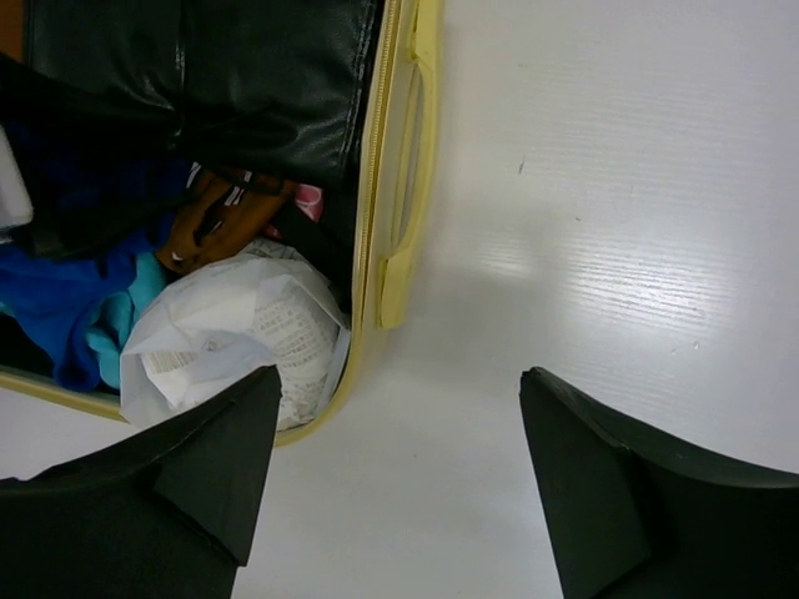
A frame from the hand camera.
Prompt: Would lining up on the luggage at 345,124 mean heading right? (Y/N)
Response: N

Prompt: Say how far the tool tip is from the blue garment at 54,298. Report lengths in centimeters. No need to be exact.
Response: ~30 centimeters

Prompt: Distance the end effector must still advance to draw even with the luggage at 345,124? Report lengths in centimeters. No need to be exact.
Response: ~20 centimeters

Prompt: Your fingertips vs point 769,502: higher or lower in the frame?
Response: higher

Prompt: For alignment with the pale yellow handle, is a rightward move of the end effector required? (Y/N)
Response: Y

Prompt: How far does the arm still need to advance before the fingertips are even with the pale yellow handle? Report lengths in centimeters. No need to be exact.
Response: ~23 centimeters

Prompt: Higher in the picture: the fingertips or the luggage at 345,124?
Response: the luggage at 345,124

